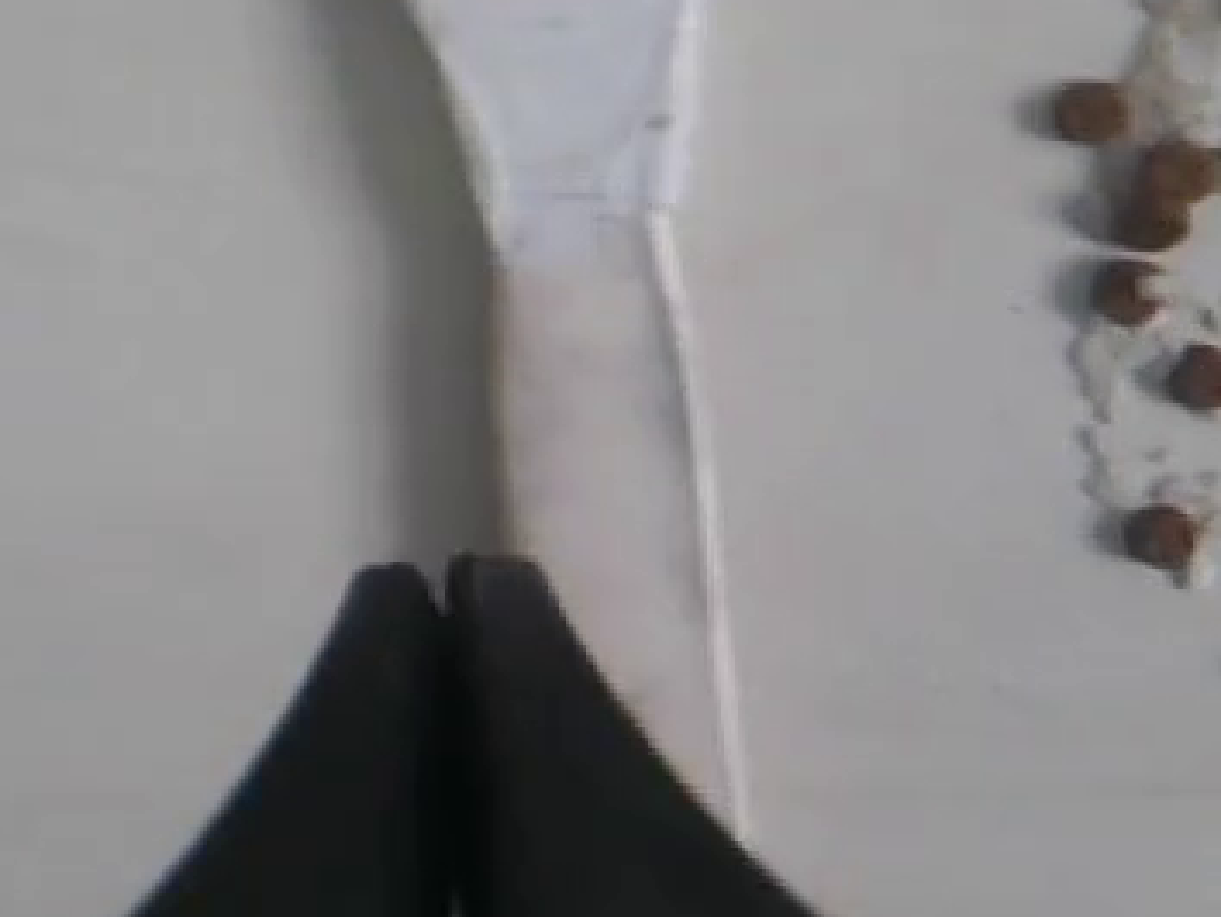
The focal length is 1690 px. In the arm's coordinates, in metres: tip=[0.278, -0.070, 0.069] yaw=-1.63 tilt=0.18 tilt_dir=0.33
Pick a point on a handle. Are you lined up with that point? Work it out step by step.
Handle: at (608, 484)
Going straight down, the gripper lands at: (483, 376)
Offset right in the image ≈ 0.015 m
Offset up in the image ≈ -0.012 m
Image right, in the arm's axes = (cos(yaw), sin(yaw)) = (cos(-1.63), sin(-1.63)) = (-0.059, -0.998)
Image up, in the arm's axes = (-sin(yaw), cos(yaw)) = (0.998, -0.059)
Move = offset right × image right + offset up × image up = 0.015 × (-0.059, -0.998) + (-0.012) × (0.998, -0.059) = (-0.013, -0.014) m
Target = tip + move = (0.278, -0.070) + (-0.013, -0.014) = (0.265, -0.084) m
Length of the move = √((-0.013)² + (-0.014)²) = 0.019 m
Lined up (within 0.02 m)? 0.019 < 0.02, so yes
